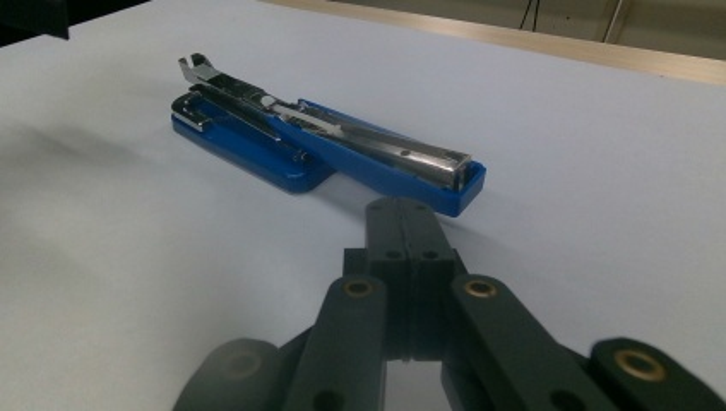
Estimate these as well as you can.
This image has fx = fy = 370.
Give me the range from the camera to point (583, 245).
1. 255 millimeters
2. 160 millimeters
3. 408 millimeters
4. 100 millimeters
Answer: 2.
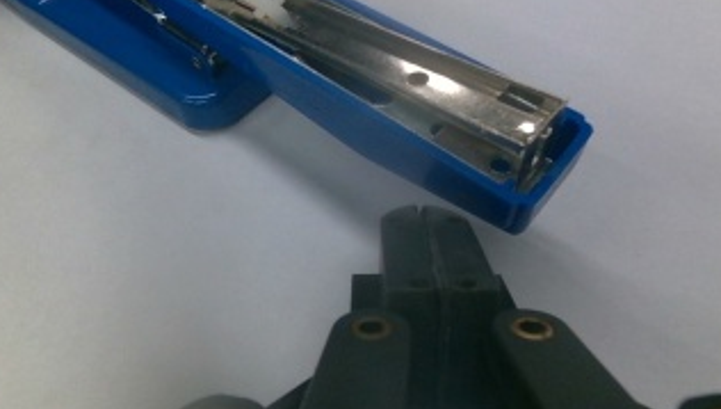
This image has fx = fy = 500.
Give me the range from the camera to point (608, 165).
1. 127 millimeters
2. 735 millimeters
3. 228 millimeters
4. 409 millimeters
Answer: 1.
